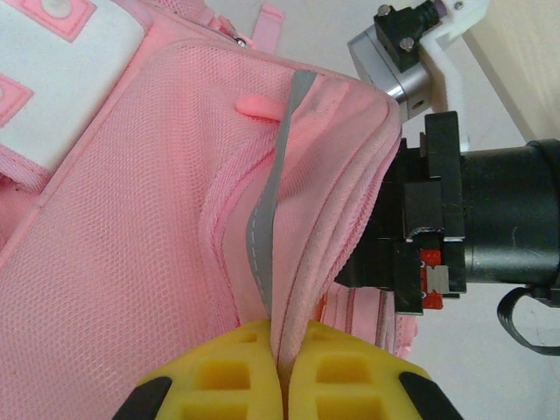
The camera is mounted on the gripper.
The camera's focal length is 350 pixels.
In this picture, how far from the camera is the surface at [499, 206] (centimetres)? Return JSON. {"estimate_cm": 12.3}
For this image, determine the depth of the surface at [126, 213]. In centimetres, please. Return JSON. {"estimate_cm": 13.8}
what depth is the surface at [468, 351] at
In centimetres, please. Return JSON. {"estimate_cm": 34.7}
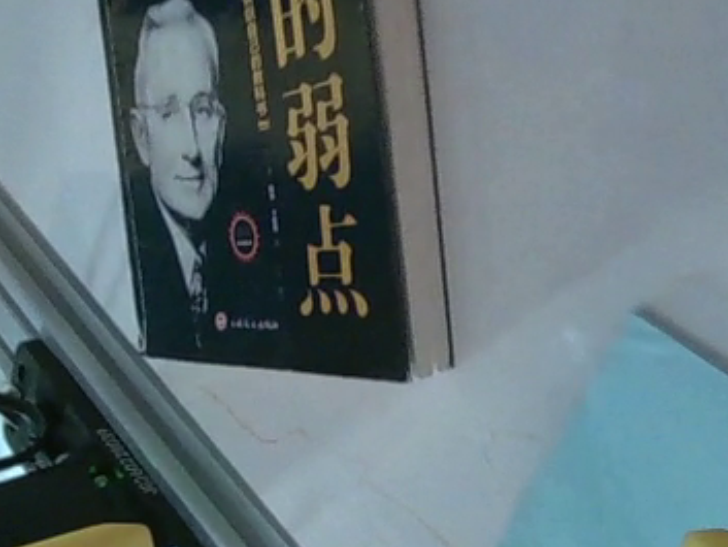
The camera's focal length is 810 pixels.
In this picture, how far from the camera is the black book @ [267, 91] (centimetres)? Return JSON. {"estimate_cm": 25.0}
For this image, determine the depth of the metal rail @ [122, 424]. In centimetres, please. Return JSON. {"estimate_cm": 36.8}
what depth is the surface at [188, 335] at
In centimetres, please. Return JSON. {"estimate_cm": 30.1}
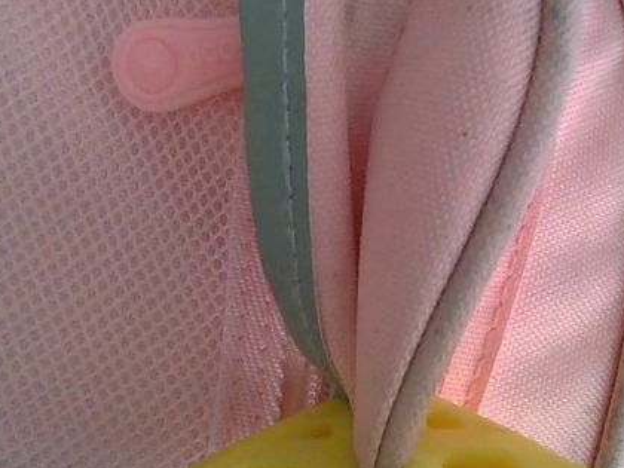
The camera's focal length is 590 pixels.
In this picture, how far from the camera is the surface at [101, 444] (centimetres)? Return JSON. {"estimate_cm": 11.9}
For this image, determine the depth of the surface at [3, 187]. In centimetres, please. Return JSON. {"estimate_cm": 12.2}
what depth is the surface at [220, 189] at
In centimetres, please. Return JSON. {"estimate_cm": 11.6}
